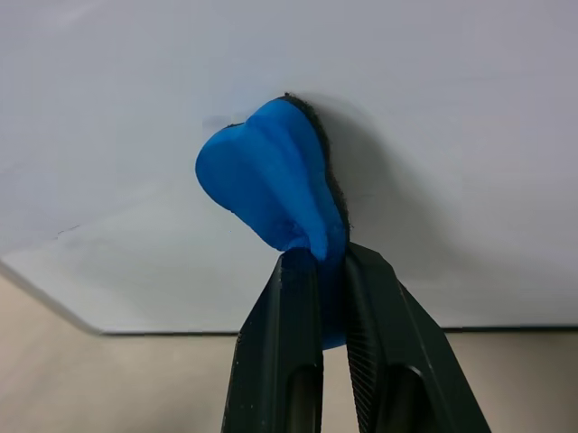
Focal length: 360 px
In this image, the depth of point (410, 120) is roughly 9 centimetres.
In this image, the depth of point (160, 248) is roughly 15 centimetres.
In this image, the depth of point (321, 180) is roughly 8 centimetres.
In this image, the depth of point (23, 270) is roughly 18 centimetres.
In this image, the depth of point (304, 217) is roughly 9 centimetres.
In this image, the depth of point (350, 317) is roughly 8 centimetres.
